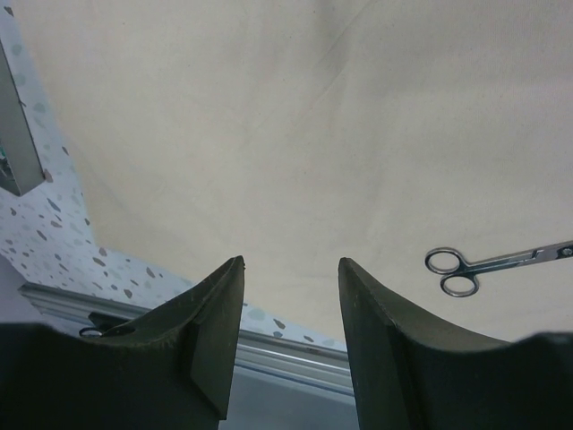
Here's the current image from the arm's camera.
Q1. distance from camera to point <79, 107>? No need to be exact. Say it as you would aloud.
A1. thirty centimetres

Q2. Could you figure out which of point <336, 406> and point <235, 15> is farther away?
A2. point <336, 406>

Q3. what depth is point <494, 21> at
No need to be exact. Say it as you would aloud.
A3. seventeen centimetres

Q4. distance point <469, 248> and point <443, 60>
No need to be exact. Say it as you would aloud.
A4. fourteen centimetres

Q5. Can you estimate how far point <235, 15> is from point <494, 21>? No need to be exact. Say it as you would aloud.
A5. fourteen centimetres

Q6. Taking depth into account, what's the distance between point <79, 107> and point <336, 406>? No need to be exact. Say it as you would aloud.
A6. forty-nine centimetres

